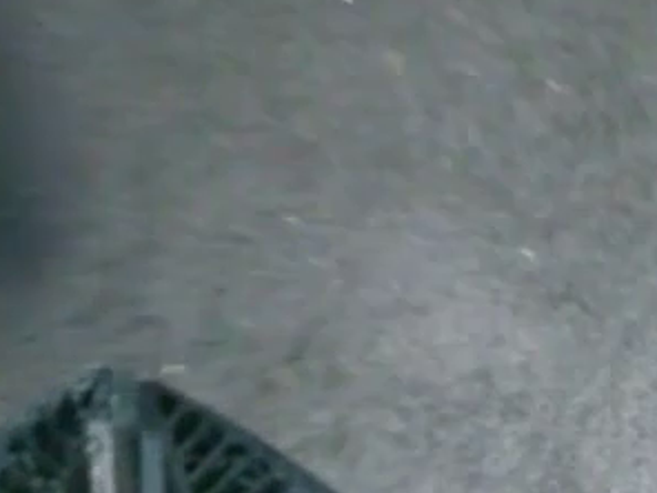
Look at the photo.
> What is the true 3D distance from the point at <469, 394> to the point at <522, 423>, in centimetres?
1.0 cm
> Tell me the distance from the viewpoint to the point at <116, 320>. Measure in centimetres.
15.3 cm
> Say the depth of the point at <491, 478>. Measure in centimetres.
16.8 cm
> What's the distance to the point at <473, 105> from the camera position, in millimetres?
160 mm
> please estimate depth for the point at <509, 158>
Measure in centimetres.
16.2 cm
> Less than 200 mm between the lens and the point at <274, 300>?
Yes
